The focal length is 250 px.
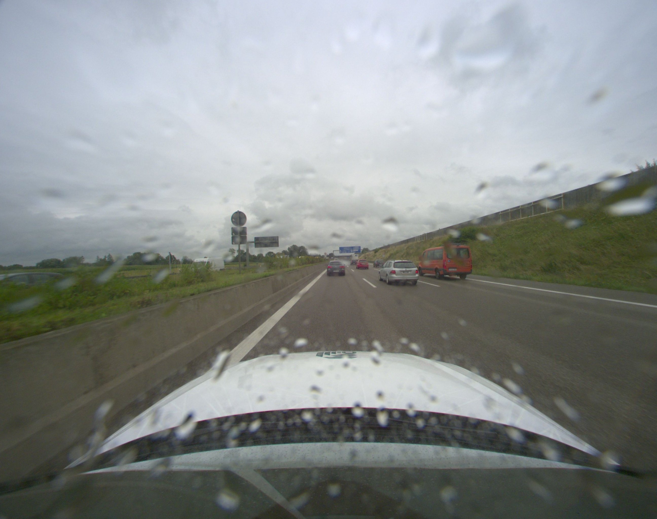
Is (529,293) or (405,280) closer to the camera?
(529,293)

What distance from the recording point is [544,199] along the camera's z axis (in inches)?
1179

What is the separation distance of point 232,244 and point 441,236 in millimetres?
53859

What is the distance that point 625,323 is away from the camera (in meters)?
5.45

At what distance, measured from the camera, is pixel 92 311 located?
10.2ft

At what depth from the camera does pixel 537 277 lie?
16.6 m

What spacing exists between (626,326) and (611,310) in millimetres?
2114

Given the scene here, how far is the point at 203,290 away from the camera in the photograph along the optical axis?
5111 mm

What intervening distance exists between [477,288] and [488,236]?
27.8m

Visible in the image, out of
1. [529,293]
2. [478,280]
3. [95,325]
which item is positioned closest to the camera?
[95,325]

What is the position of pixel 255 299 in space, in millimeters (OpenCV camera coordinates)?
(-2209, 1178, 7005)

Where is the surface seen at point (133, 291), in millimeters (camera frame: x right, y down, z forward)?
(-4177, 697, 5142)

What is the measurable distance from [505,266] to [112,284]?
2870 centimetres

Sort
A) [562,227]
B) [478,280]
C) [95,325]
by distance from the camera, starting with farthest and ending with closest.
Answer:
[562,227] → [478,280] → [95,325]

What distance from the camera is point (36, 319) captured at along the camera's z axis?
278 centimetres

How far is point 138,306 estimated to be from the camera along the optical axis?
10.9ft

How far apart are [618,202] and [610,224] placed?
303cm

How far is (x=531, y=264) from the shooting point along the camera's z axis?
21087mm

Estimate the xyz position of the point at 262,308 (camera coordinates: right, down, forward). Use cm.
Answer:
(-211, 149, 739)

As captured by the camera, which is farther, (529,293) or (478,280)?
(478,280)

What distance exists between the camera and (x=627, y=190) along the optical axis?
21.4 meters

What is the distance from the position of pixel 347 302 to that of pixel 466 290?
6172mm

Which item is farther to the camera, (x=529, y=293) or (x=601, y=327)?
(x=529, y=293)
